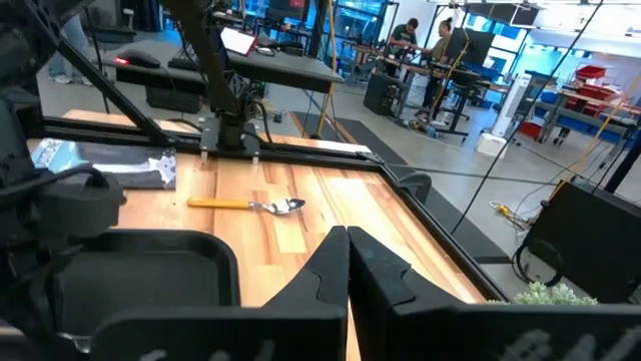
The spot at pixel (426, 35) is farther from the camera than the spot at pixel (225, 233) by 422.0 centimeters.
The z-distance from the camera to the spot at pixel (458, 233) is 231.6 centimeters.
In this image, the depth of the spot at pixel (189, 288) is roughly 37.5 centimeters.
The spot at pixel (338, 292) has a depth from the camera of 6.3 centimeters.
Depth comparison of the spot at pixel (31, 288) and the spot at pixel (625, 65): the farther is the spot at pixel (625, 65).
